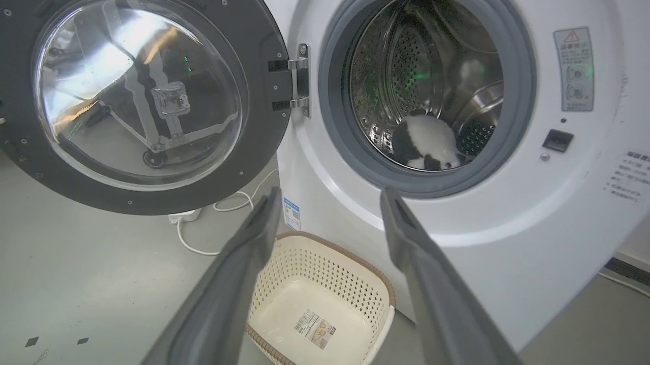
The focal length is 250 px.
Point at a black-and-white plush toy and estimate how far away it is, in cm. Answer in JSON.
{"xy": [425, 150], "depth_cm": 59.0}
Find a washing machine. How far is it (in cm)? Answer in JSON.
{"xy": [159, 90], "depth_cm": 36.2}
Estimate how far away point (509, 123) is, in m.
0.29
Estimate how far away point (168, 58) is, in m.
0.35
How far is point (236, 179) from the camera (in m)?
0.53
